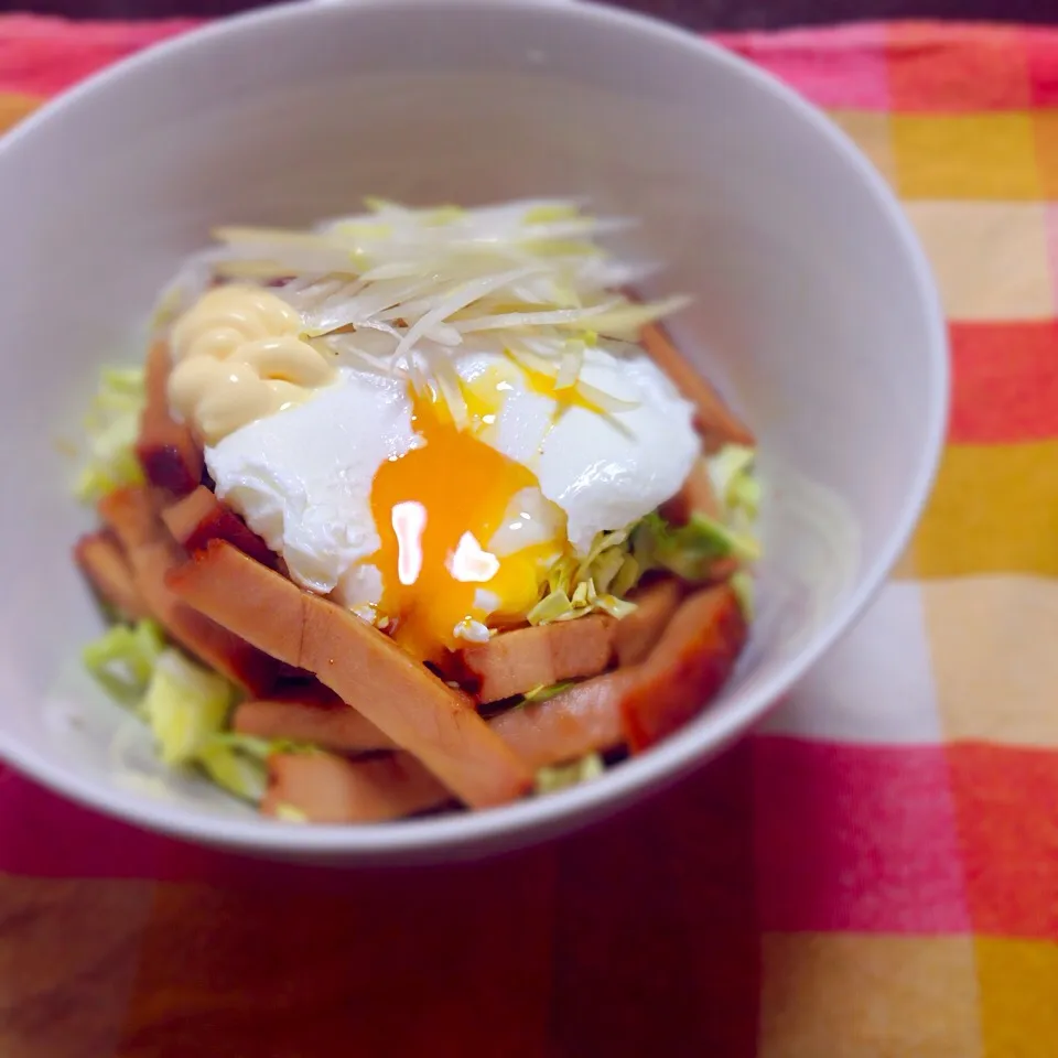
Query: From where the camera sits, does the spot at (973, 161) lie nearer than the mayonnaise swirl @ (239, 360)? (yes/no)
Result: No
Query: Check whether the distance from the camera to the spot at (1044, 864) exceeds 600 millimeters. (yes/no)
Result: No
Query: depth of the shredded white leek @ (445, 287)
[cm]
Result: Approximately 29.2 centimeters
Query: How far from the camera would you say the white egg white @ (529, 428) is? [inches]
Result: Approximately 11.0 inches
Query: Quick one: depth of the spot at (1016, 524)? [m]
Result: Approximately 0.334 meters
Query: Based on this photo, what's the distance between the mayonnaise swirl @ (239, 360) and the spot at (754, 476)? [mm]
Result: Approximately 106 millimeters
